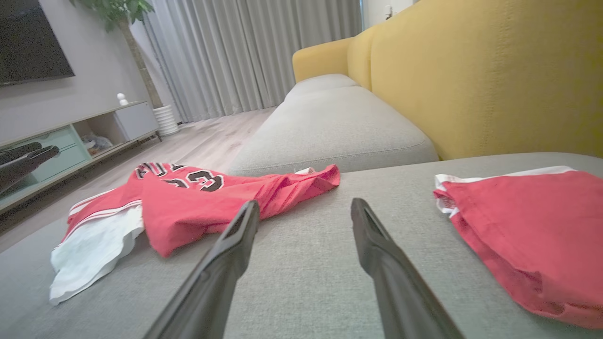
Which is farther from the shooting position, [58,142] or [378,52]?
[58,142]

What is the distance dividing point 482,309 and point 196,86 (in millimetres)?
4124

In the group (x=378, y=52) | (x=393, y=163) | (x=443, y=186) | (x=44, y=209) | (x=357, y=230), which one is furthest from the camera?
(x=44, y=209)

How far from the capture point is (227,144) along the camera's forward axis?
6.920 ft

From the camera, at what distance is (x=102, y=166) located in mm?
2278

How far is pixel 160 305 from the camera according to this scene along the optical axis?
207 mm

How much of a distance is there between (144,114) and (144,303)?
3.025 metres

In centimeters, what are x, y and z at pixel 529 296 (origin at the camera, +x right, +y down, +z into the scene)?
(15.0, 7.2, 14.5)

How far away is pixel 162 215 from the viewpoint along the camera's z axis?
0.873 ft

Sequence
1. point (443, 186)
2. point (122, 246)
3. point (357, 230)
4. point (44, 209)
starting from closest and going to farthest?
1. point (357, 230)
2. point (443, 186)
3. point (122, 246)
4. point (44, 209)

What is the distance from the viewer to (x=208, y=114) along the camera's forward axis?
12.186 ft

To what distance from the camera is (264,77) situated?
11.168ft

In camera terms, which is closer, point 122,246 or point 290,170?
point 122,246

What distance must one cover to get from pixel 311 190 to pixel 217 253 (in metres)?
0.242

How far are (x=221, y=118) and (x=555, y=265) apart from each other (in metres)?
3.775

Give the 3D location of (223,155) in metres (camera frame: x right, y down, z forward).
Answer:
(-0.631, -0.266, 1.868)

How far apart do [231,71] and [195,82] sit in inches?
23.77

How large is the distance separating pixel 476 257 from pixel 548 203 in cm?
7.7

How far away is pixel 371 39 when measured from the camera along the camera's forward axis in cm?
133.9

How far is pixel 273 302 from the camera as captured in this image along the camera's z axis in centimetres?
18.8

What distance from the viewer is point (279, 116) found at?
0.995 meters

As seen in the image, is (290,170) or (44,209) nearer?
(290,170)

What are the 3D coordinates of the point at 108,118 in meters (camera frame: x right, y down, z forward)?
(-1.916, -0.685, 2.234)
